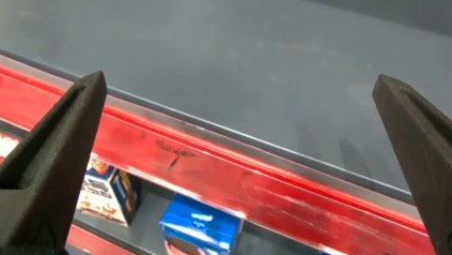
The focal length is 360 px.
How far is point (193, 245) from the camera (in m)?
0.440
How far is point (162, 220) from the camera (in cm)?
43.5
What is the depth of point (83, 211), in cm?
54.7
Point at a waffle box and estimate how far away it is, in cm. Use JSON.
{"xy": [201, 229], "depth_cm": 42.1}
